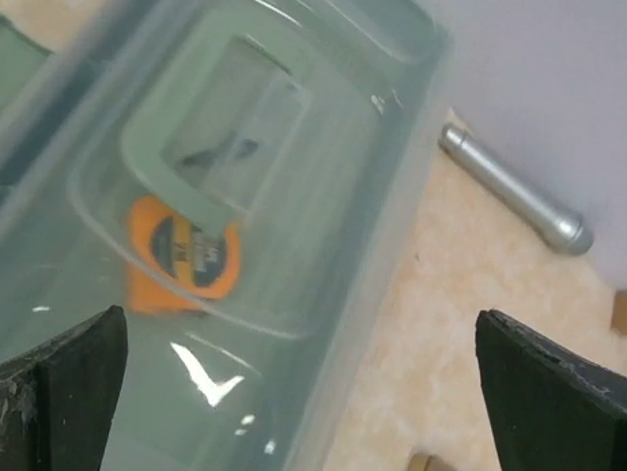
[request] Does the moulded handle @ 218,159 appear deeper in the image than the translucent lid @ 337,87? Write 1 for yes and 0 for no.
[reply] 0
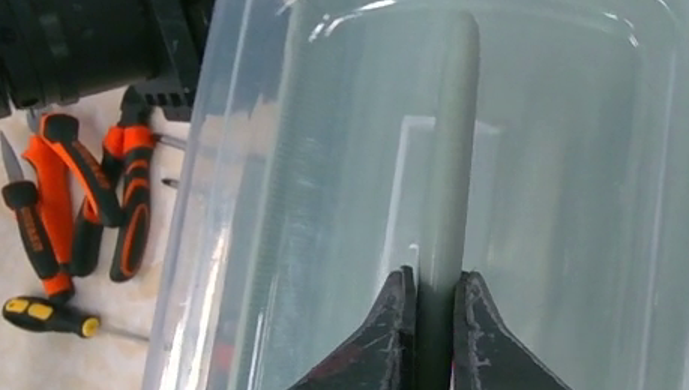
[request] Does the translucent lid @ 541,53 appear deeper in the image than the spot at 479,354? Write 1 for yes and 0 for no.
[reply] 1
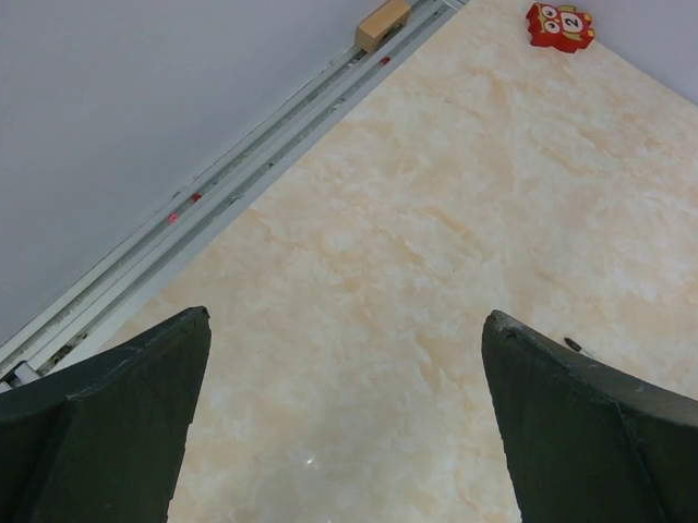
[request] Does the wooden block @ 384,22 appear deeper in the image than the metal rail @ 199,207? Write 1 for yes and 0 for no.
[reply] 1
